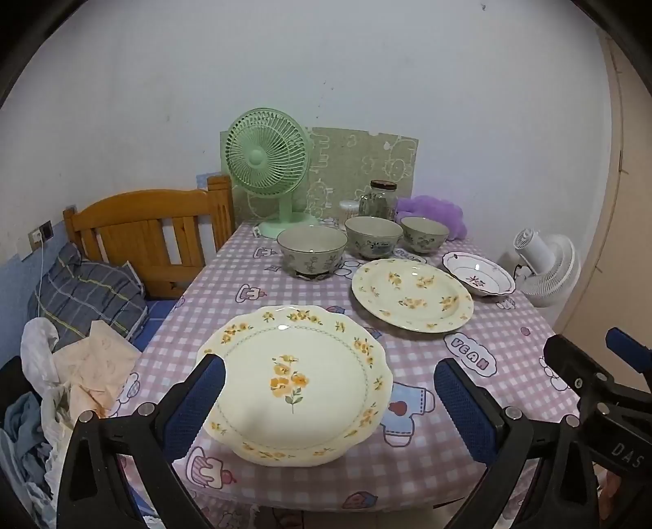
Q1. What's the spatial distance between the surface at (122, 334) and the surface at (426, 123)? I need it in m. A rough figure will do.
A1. About 1.17 m

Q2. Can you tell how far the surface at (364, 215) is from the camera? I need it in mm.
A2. About 648 mm

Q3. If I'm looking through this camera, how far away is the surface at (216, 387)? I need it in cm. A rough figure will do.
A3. About 9 cm

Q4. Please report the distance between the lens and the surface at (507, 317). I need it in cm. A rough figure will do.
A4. About 38 cm

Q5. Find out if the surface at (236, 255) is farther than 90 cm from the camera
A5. No

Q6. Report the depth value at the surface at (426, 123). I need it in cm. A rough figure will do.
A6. About 59 cm

